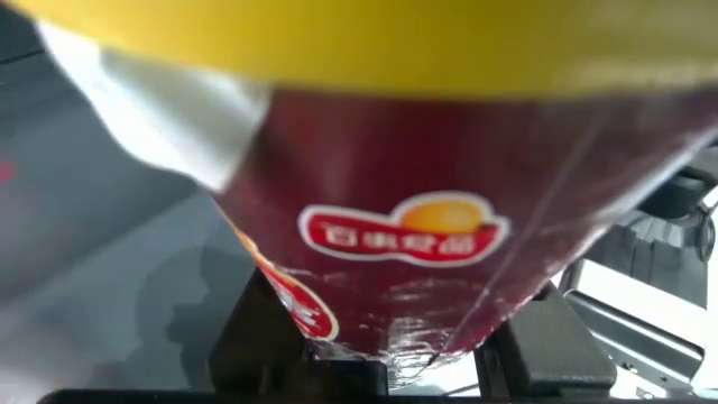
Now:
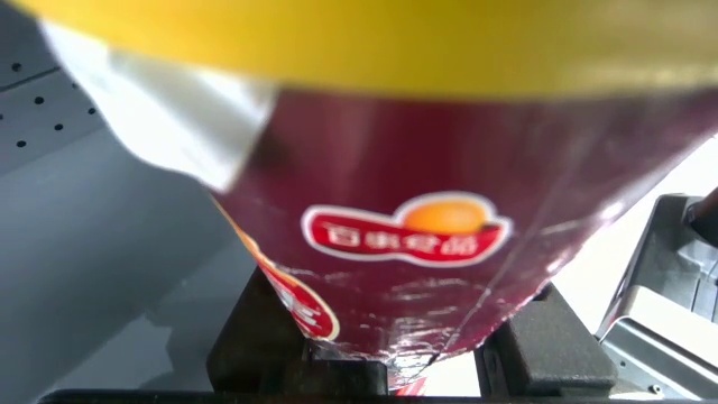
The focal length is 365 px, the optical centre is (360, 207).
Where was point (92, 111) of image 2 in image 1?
hidden
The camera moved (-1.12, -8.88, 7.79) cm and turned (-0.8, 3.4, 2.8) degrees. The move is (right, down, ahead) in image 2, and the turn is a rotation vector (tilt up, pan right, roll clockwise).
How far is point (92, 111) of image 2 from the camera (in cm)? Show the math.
In image 1: hidden, so can't triangulate
Depth by eye ≈ 27.5 cm
